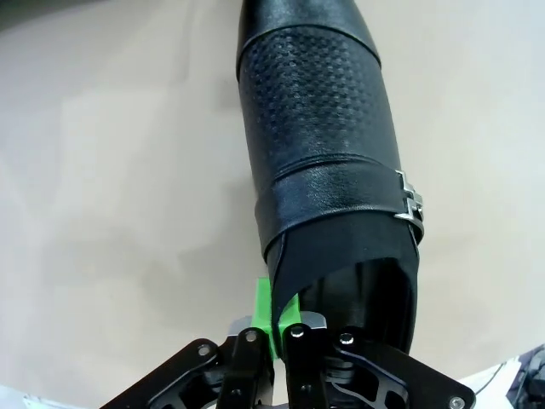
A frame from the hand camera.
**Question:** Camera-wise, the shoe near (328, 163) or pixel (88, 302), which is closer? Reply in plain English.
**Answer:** Measured from the camera, the closer of the shoe near (328, 163) and pixel (88, 302) is the shoe near (328, 163).

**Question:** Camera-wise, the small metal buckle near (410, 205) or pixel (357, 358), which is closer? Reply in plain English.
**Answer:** Measured from the camera, the closer of the small metal buckle near (410, 205) and pixel (357, 358) is pixel (357, 358).

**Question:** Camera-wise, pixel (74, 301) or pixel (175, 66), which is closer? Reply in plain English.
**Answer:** Measured from the camera, the closer of pixel (74, 301) and pixel (175, 66) is pixel (175, 66).

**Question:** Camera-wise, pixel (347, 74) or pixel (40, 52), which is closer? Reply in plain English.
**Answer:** Measured from the camera, the closer of pixel (347, 74) and pixel (40, 52) is pixel (347, 74).

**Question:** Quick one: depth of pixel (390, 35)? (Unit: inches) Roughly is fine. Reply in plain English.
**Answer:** The distance between the lens and pixel (390, 35) is 7 in.

